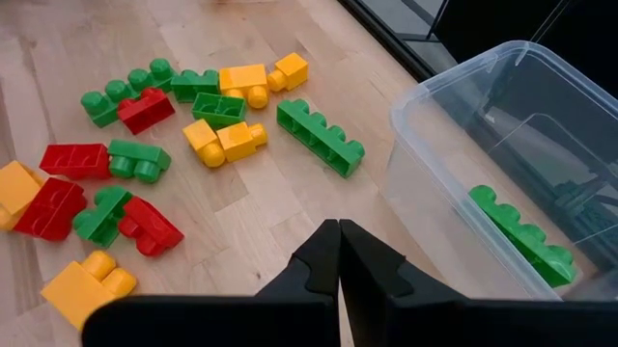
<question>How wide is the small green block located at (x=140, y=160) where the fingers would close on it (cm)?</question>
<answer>4 cm</answer>
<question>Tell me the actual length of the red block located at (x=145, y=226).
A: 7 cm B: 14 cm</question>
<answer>A: 7 cm</answer>
